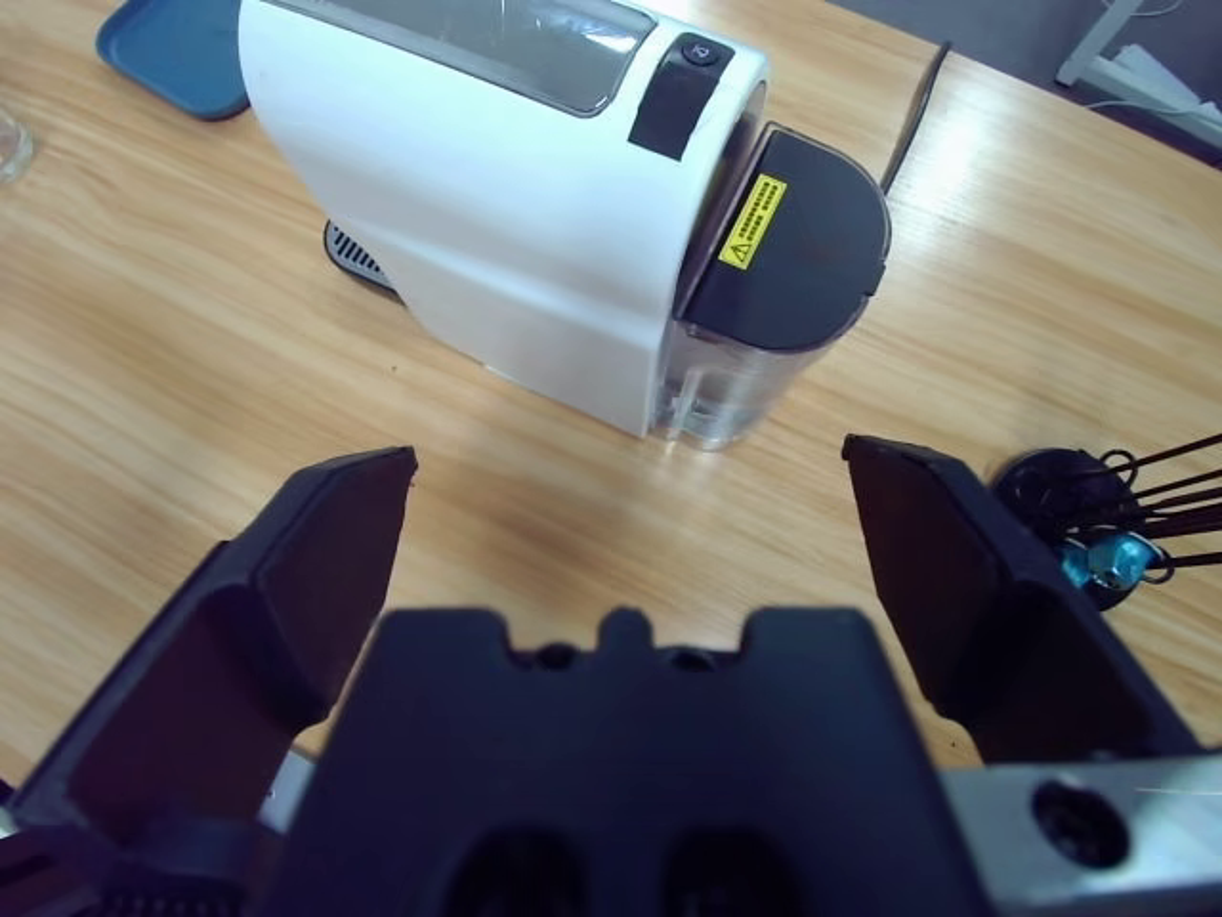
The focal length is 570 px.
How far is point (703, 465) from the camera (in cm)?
38.9
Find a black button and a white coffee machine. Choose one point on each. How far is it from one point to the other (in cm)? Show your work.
Black button: pixel (697, 52), depth: about 19.0 cm
White coffee machine: pixel (558, 172), depth: about 20.0 cm
Gap across the image: about 6.0 cm
Depth gap = 20.0 - 19.0 = 1.0 cm
Distance = sqrt(gap across the image^2 + depth gap^2) = sqrt(6.0^2 + 1.0^2) = 6.1 cm
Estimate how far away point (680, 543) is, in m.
0.377
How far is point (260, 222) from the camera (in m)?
0.424
